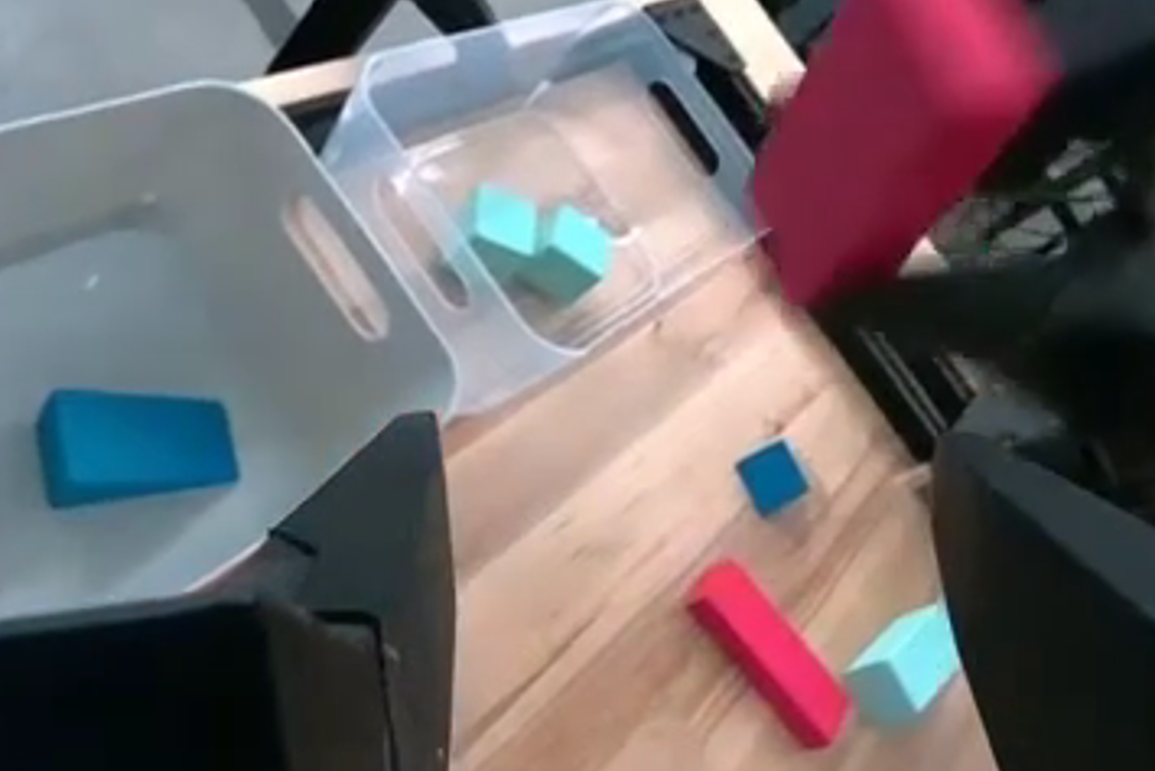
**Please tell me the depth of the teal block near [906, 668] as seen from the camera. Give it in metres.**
about 0.499 m

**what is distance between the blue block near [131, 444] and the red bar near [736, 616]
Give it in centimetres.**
about 25.9 cm

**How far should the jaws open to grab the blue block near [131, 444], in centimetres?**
about 3.3 cm

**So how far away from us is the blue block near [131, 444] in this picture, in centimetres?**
about 33.4 cm

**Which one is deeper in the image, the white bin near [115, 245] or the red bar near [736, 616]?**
the red bar

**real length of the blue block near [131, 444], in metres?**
about 0.060 m

